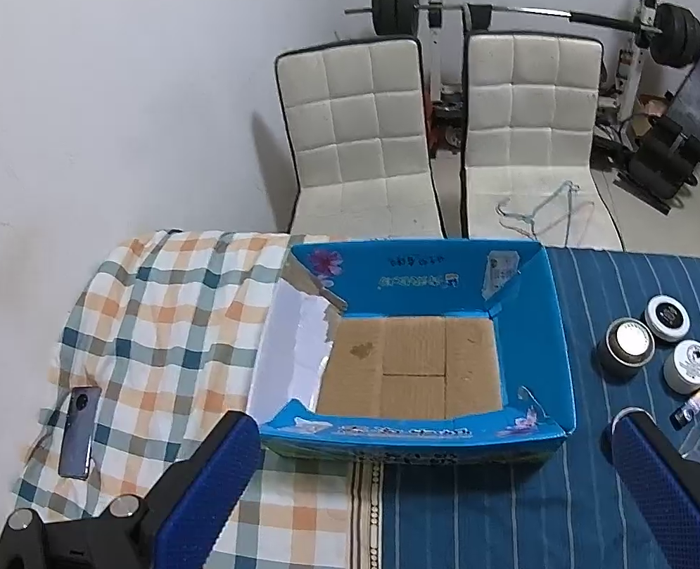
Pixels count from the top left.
Tell which is farther away: the spot at (117,39) or the spot at (698,126). the spot at (698,126)
Estimate the extra distance from the camera to the spot at (392,271) compared with the spot at (599,562). about 21.0 cm
how far is the spot at (698,126) from the spot at (354,461) in real life about 187.7 cm
The spot at (354,461) or the spot at (318,122), which one's closer? the spot at (354,461)
Is the gap between the camera and the spot at (582,132) smaller than 60 cm? Write 1 for yes and 0 for no. 0
Let me check the distance from the spot at (392,271) to the spot at (599,562). about 44.4 cm
Based on this photo, what's the distance between the spot at (582,132) and the spot at (117,39)? about 120.1 cm
